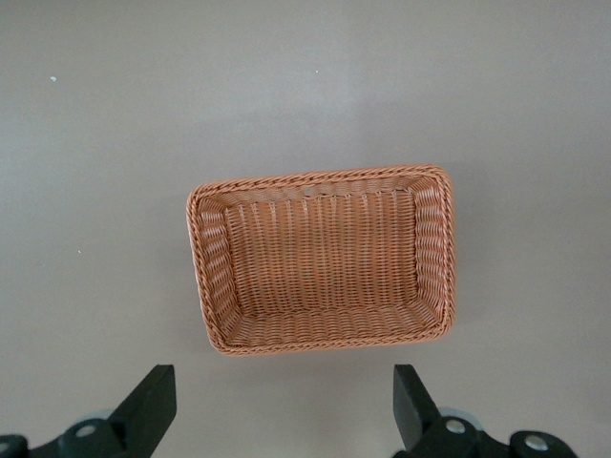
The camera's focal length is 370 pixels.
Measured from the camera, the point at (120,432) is 4.4 inches away.
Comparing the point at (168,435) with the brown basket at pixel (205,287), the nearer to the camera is the brown basket at pixel (205,287).
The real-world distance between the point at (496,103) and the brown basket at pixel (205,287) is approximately 18.7 inches.
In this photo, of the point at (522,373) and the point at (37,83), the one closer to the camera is the point at (37,83).
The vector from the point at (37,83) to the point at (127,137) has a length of 5.5 inches.
